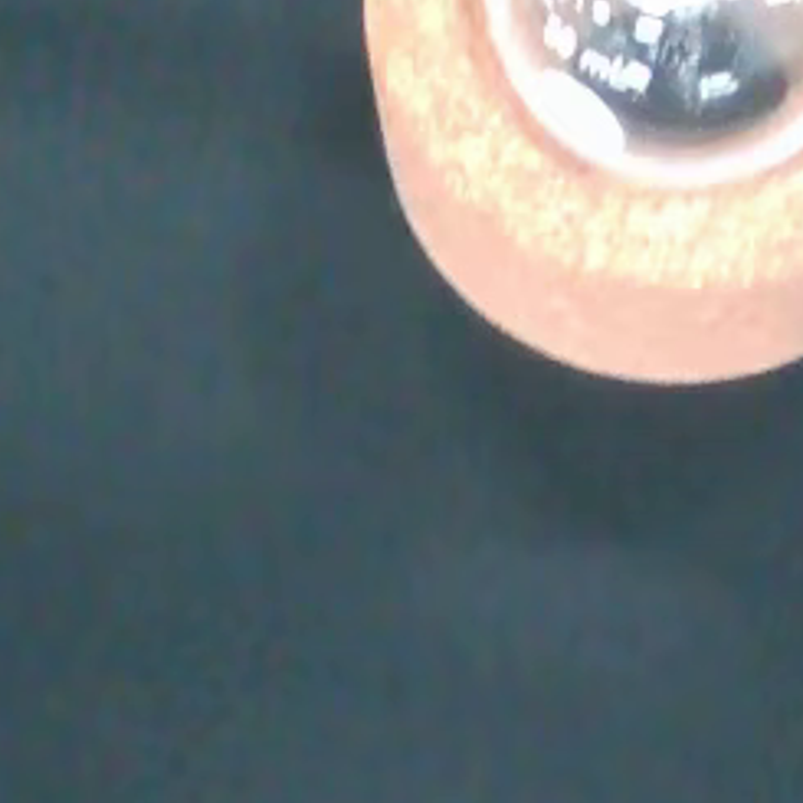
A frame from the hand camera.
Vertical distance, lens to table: 0.243 m
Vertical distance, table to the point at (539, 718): 0.000 m
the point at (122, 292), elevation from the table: 0.000 m
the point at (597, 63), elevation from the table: 0.036 m
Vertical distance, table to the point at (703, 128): 0.032 m
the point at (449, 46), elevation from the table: 0.031 m
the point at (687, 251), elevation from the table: 0.028 m
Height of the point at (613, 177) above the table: 0.029 m
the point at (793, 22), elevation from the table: 0.039 m
